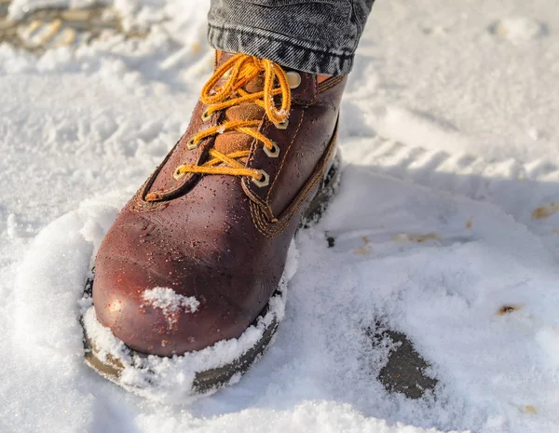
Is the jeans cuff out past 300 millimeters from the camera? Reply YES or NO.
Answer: YES.
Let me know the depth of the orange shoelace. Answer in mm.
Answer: 571 millimeters.
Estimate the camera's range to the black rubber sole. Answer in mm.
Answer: 539 millimeters.
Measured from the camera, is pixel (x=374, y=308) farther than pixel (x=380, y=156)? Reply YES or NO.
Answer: NO.
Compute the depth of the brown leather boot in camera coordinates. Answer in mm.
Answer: 535 millimeters.
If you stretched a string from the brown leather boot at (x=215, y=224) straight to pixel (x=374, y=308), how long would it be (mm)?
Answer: 134 millimeters.
